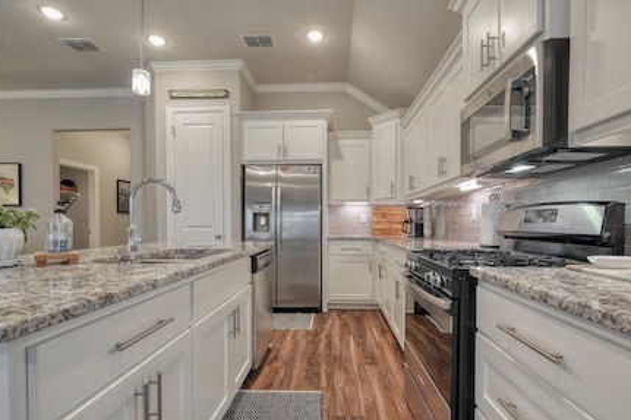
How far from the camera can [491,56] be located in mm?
1711

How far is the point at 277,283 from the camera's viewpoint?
4.30 meters

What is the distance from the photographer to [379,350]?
296cm

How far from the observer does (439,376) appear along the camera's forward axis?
1.48 metres

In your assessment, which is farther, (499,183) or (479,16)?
(499,183)

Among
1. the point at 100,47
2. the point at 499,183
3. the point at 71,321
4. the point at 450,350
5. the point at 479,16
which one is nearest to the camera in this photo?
the point at 71,321

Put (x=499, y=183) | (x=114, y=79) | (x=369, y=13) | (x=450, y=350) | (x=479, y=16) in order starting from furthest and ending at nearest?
(x=114, y=79) → (x=369, y=13) → (x=499, y=183) → (x=479, y=16) → (x=450, y=350)

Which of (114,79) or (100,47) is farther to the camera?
(114,79)

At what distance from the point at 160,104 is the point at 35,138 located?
2.22 metres

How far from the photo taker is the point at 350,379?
7.85 ft

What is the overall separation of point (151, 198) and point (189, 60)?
5.44ft

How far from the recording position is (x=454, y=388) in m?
1.34

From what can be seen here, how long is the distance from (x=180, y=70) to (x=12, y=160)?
2901 mm

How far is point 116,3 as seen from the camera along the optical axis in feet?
10.8

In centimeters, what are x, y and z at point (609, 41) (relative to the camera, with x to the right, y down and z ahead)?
(84, -47, 108)

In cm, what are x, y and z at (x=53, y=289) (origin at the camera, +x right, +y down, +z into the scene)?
(-62, 19, 88)

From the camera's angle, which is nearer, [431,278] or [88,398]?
[88,398]

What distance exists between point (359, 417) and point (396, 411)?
0.70 feet

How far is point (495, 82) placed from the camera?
5.54 ft

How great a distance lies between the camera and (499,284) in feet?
3.67

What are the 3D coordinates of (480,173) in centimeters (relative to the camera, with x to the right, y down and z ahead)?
(88, -19, 198)

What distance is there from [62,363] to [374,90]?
15.2 feet

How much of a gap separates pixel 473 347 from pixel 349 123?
13.5 ft
